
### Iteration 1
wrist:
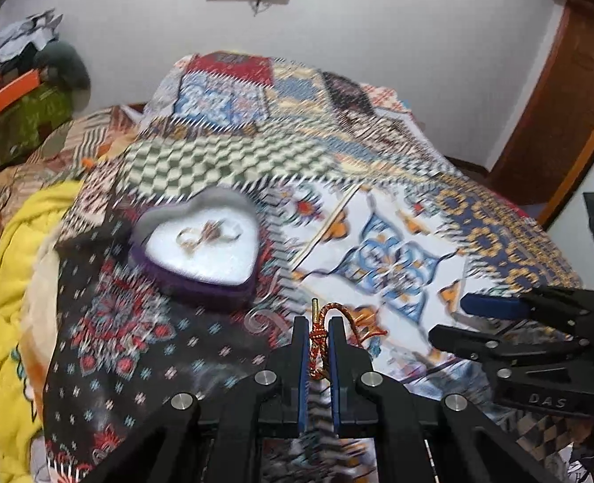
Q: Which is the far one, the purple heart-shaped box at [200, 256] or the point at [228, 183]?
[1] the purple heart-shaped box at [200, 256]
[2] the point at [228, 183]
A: 2
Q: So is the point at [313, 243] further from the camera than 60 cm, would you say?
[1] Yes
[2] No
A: 2

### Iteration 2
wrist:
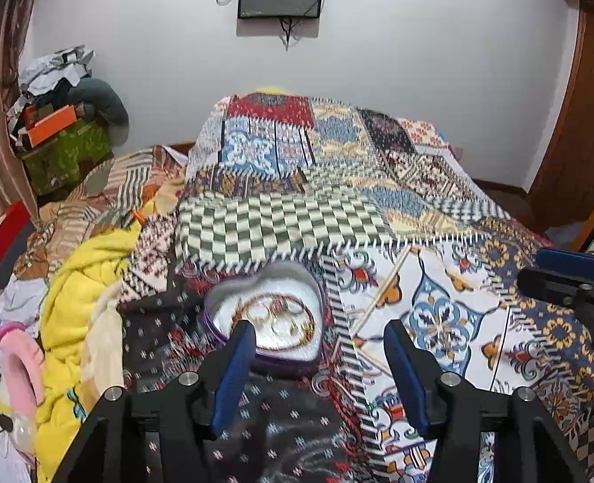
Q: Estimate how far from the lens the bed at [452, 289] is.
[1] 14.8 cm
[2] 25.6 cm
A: 2
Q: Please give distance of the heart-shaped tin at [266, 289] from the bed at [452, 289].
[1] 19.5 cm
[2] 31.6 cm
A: 1

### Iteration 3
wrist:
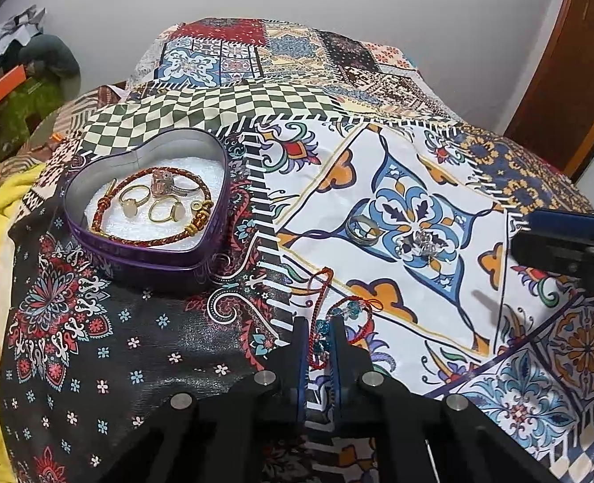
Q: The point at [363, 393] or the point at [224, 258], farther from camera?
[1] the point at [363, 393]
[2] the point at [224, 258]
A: 2
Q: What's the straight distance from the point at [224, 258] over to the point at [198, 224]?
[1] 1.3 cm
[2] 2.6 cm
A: 2
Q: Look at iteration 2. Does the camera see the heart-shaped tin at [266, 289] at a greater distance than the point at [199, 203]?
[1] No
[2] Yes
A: 1

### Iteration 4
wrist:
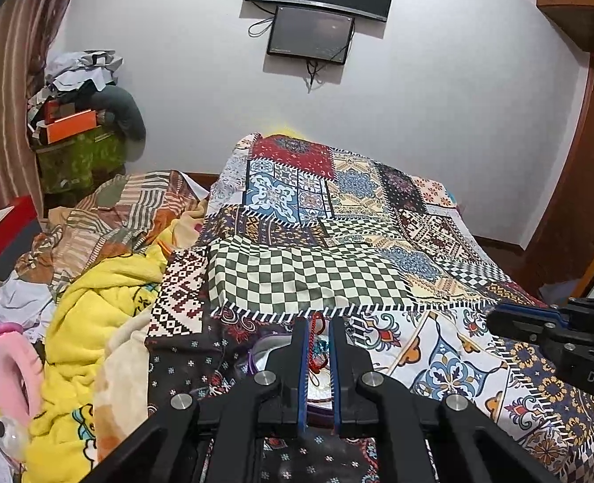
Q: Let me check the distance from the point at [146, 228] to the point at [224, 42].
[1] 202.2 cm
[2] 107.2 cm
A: 2
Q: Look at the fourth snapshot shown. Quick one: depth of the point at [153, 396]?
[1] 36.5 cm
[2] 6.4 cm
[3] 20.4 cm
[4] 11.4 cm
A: 3
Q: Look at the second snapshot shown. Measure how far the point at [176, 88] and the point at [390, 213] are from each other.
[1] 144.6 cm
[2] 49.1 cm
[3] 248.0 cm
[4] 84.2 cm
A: 1

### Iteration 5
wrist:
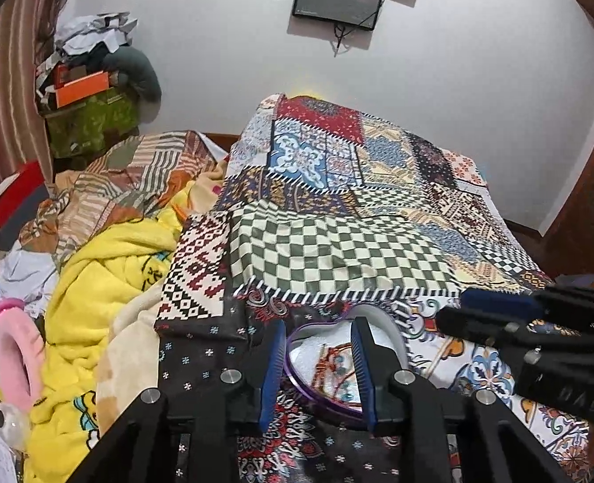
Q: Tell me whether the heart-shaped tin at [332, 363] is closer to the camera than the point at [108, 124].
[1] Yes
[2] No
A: 1
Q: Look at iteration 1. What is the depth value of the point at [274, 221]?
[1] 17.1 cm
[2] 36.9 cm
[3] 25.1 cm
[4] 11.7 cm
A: 3
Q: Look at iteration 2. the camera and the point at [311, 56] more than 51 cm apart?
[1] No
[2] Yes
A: 2
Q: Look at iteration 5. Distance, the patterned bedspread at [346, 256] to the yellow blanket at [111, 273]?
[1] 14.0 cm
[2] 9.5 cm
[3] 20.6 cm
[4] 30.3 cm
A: 4
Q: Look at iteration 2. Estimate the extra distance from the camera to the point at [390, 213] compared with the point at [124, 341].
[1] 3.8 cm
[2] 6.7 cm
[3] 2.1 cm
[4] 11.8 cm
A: 4
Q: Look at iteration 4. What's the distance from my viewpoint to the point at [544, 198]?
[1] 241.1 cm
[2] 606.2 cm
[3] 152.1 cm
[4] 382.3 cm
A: 3
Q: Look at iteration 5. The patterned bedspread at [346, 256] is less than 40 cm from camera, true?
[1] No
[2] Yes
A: 2
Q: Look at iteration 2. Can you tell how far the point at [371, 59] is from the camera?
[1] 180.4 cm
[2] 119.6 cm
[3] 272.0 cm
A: 2
